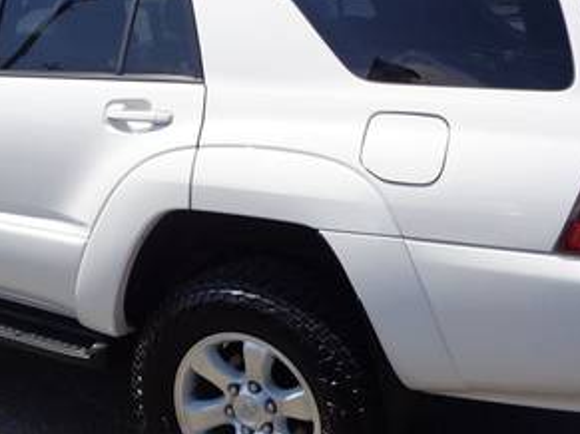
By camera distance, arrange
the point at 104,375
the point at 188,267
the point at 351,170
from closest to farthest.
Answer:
the point at 351,170, the point at 188,267, the point at 104,375

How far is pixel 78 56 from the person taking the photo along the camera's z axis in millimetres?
3185

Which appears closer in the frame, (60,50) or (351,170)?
(351,170)

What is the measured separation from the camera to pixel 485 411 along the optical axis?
13.1ft

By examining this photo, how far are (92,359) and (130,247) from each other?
43cm

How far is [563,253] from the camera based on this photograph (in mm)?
2469

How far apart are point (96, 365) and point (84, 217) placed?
484 millimetres

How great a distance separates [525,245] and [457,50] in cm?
54

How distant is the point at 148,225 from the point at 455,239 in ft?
3.07

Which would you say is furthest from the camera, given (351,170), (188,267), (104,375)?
(104,375)

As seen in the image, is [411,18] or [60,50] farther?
[60,50]

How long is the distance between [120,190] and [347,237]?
76 centimetres

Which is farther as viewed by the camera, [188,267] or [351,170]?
[188,267]

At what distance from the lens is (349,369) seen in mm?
2730

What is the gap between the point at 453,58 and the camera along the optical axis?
8.58 feet

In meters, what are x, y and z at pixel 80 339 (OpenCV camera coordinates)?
(-0.70, 0.41, 3.27)

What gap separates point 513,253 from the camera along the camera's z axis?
8.18 feet

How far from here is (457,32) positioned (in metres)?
2.63

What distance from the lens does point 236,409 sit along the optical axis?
9.76 ft

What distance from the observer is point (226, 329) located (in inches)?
114

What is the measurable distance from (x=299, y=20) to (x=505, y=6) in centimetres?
56

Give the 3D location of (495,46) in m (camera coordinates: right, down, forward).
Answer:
(0.52, -0.44, 2.59)

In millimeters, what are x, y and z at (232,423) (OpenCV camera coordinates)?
(-177, 623, 3010)
